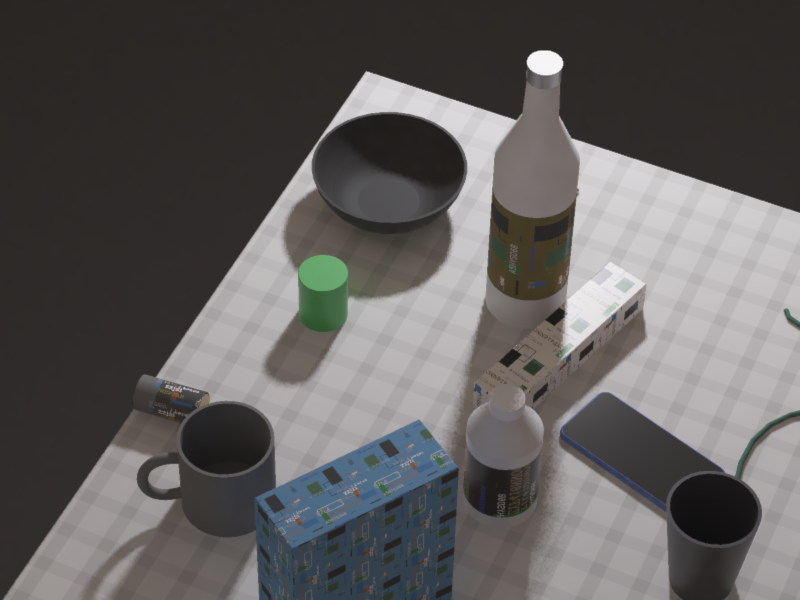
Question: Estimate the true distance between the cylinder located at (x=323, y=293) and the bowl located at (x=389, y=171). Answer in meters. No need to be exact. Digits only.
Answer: 0.2

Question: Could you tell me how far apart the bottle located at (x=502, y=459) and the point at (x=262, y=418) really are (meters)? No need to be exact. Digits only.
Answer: 0.2

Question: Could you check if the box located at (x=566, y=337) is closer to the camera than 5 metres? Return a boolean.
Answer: true

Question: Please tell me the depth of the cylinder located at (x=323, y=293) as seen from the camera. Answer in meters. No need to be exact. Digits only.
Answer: 2.2

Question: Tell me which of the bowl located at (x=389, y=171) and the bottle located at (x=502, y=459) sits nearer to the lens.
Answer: bottle

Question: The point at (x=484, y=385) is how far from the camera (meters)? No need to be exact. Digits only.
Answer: 2.2

